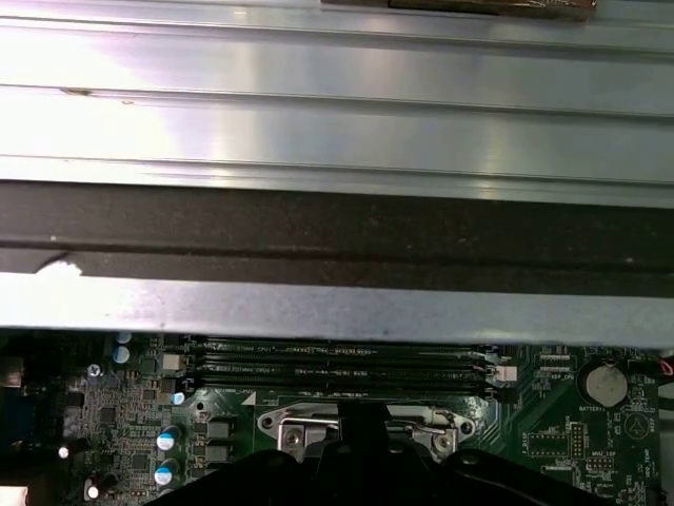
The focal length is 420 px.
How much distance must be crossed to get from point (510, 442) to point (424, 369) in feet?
0.178

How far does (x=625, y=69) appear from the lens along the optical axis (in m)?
0.238

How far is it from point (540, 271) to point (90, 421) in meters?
0.212

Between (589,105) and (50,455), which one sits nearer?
(50,455)

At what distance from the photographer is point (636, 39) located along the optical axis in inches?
9.43

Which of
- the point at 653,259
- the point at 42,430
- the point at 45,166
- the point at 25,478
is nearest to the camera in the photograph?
the point at 653,259

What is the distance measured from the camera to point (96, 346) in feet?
0.643

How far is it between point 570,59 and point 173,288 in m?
0.270

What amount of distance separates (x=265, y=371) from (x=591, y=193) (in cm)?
20.3

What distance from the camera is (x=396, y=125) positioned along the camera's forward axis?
0.236 metres

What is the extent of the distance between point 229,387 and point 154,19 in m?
0.208

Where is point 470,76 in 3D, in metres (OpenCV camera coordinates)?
(0.076, -0.104, 0.237)

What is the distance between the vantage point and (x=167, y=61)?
234 millimetres

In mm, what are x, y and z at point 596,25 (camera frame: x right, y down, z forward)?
(151, -135, 240)

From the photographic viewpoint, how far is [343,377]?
196 mm

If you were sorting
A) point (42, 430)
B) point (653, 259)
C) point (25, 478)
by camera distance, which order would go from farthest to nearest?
point (42, 430) → point (25, 478) → point (653, 259)

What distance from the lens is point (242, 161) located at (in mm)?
235

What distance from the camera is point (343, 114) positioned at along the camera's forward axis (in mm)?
236

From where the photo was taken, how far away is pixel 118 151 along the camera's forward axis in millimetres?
232

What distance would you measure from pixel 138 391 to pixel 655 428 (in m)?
0.250

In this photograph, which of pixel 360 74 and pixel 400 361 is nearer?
pixel 400 361

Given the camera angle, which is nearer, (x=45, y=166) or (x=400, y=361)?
(x=400, y=361)

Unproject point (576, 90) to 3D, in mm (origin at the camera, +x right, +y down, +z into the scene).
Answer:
(138, -97, 237)
